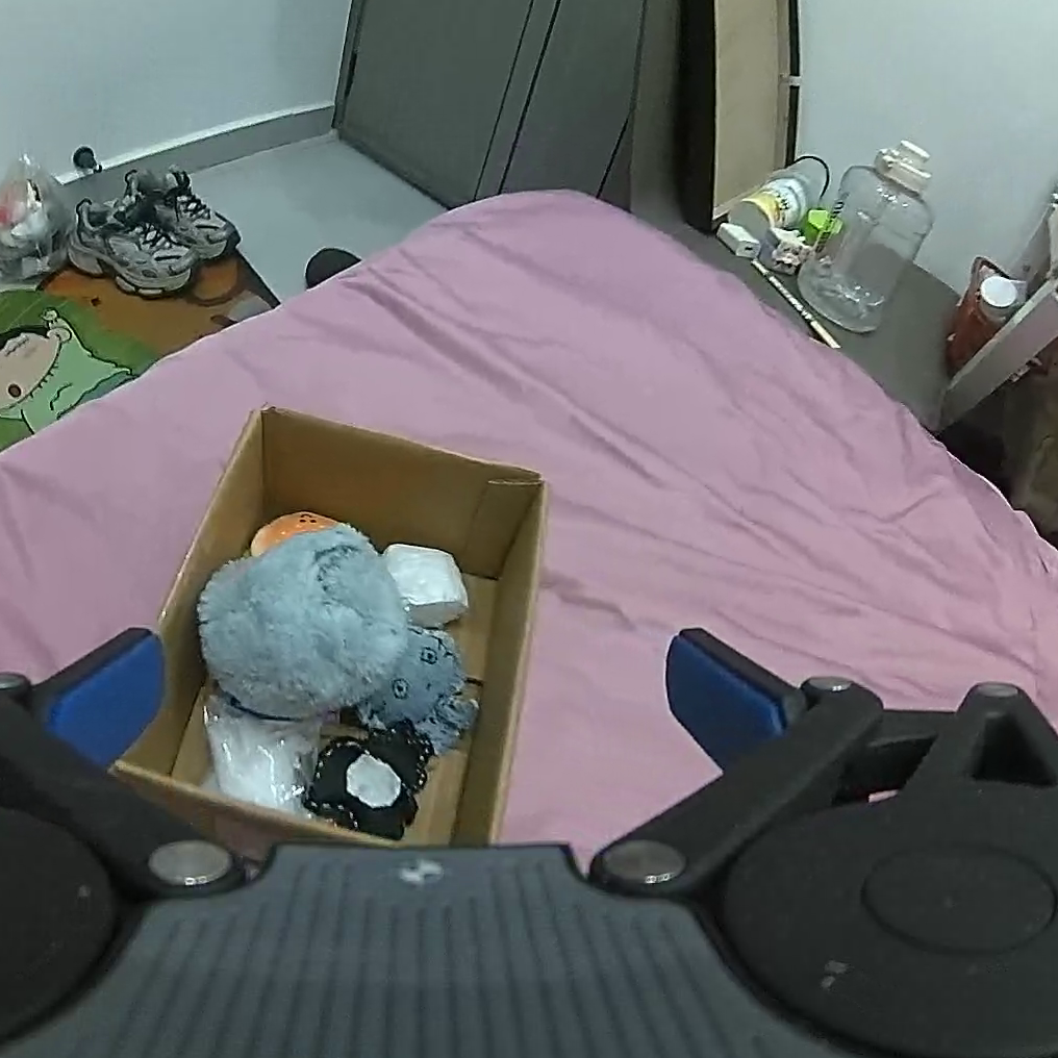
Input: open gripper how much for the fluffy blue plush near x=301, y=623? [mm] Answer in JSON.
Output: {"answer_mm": 91}
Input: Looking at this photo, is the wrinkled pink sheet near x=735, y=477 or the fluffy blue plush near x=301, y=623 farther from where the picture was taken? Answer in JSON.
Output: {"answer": "wrinkled pink sheet"}
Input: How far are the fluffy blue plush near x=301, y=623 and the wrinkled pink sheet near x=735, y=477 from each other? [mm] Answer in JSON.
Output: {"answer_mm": 380}
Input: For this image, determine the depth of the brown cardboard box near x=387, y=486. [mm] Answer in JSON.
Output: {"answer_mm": 413}
